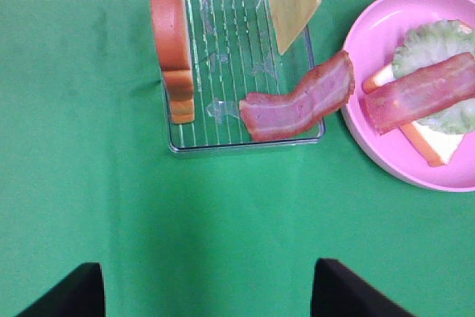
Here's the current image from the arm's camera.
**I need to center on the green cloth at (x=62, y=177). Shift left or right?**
left

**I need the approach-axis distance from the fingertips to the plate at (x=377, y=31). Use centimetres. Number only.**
34.2

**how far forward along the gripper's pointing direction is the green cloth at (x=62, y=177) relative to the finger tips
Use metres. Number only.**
0.230

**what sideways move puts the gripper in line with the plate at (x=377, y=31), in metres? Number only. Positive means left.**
-0.178

